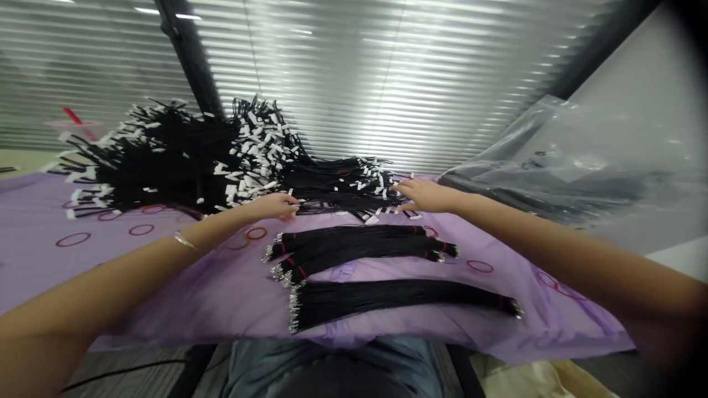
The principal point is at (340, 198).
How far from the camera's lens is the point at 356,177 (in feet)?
1.75

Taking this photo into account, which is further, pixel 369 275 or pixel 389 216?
pixel 389 216

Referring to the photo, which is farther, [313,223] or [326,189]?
[326,189]

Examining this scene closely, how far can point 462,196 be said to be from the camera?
273mm

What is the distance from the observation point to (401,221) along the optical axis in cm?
41.9

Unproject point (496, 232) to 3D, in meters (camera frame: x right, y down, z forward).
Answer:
(0.219, 0.064, 0.244)

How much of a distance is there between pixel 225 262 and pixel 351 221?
0.26m

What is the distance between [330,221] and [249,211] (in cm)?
18.4

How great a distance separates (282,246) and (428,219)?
346mm

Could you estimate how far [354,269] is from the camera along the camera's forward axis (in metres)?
0.29

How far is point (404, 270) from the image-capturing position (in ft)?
0.99

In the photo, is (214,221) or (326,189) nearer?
(214,221)

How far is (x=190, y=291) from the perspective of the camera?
239 millimetres

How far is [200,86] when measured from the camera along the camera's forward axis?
502 mm

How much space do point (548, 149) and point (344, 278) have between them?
1.851 ft

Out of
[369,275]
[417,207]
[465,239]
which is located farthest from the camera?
[465,239]

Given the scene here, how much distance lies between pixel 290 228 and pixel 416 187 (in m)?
0.28

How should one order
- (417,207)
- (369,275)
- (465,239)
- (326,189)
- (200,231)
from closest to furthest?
(200,231) → (369,275) → (417,207) → (465,239) → (326,189)

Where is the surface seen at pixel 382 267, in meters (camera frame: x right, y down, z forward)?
(0.074, 0.159, 0.303)

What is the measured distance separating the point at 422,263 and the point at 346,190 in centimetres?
29.7

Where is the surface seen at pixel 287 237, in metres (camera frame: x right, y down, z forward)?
(-0.098, 0.097, 0.325)

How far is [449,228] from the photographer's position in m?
0.40

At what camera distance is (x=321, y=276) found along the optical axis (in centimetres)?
27.4
